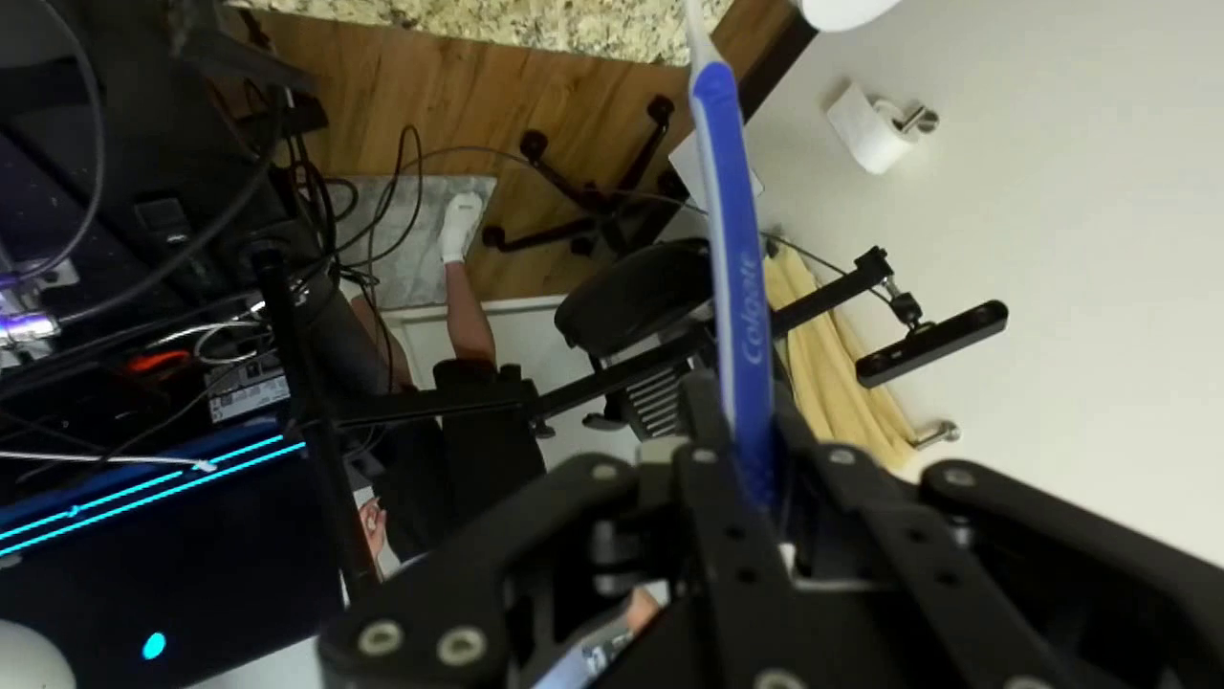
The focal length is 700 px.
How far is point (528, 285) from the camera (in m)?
2.27
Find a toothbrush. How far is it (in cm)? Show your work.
Position in the image: (741, 307)
Opposite edges: (711, 256), (759, 251)
Apparent span = √((759 - 711)² + (256 - 251)²) = 48 px
Physical span ≈ 1.0 cm
Distance from the camera = focal length × physical span / apparent span = 700 × 1.0 / 48 = 14.6 cm
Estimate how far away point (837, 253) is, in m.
1.59
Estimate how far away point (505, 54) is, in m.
1.56
